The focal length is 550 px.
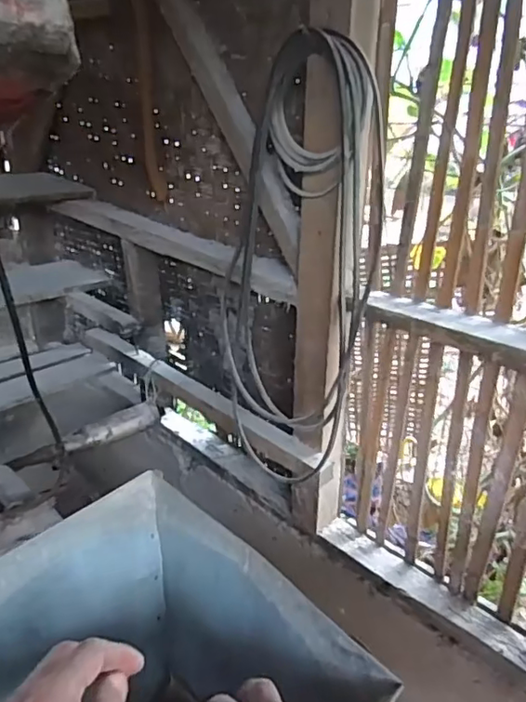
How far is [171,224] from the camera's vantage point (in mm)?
1471

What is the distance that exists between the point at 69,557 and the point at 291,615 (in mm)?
193

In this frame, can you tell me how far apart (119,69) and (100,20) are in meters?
0.107

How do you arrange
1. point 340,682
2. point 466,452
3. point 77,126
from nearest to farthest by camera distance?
point 340,682, point 466,452, point 77,126

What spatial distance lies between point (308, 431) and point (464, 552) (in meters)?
0.409

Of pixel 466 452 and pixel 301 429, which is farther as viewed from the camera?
pixel 301 429

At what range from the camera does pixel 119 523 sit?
50.1cm

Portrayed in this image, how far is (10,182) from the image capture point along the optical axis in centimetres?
181.0

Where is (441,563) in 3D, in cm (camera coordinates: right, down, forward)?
(39.4, 46.8, 122.7)

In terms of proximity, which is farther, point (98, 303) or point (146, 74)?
point (98, 303)

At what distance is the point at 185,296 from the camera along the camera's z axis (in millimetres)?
1513

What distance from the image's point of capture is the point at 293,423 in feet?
4.015

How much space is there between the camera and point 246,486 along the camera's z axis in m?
1.501

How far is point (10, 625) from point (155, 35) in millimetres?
1176

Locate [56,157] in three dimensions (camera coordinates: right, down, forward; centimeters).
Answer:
(-63.6, -59.5, 170.0)

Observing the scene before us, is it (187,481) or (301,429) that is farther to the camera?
(187,481)

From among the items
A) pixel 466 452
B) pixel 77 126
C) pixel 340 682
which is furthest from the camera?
pixel 77 126

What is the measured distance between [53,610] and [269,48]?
3.281 feet

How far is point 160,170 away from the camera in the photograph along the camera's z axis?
136.9cm

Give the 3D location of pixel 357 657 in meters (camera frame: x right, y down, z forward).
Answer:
(0.065, 0.211, 0.387)

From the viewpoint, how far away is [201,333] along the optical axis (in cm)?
150.6

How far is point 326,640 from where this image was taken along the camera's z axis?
0.405 m

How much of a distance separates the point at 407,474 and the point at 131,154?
3.509ft
